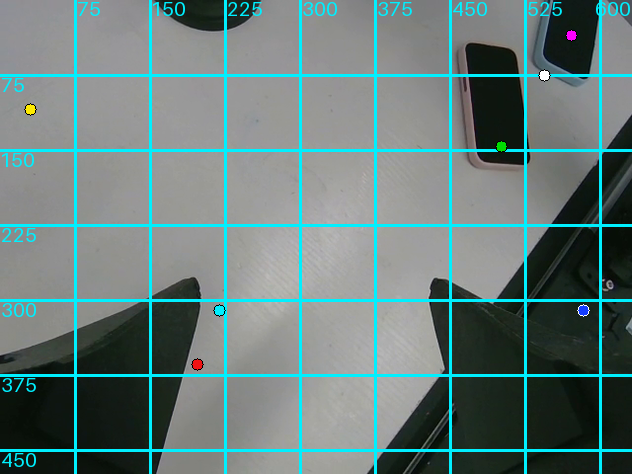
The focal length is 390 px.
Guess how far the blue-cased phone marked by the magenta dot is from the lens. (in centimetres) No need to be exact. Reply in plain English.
The z-distance from the camera to the blue-cased phone marked by the magenta dot is 48 cm.
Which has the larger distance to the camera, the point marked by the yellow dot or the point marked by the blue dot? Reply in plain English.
Depth comparison of the point marked by the yellow dot and the point marked by the blue dot: the farther is the point marked by the blue dot.
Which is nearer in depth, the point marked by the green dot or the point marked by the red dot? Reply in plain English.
Comparing how far the point marked by the green dot and the point marked by the red dot are from the camera, the nearer is the point marked by the red dot.
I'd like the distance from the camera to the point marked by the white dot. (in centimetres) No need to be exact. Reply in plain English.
Looking through the camera, the point marked by the white dot is about 47 cm away.
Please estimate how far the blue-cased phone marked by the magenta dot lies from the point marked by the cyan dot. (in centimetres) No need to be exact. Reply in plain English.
The segment joining the blue-cased phone marked by the magenta dot and the point marked by the cyan dot has a length of 53 cm.
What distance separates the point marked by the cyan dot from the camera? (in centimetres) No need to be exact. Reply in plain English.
The z-distance from the camera to the point marked by the cyan dot is 34 cm.
